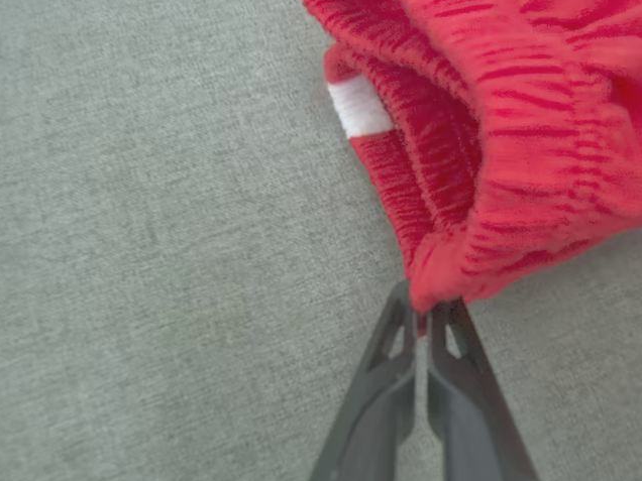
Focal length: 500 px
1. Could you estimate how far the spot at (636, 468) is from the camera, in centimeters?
approximately 10.8cm
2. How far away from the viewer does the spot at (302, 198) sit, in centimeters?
approximately 13.8cm
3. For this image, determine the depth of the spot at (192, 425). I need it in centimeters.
approximately 12.1cm
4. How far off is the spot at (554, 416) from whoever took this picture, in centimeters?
approximately 11.3cm
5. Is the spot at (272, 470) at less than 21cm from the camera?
yes
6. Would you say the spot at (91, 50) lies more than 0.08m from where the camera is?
yes
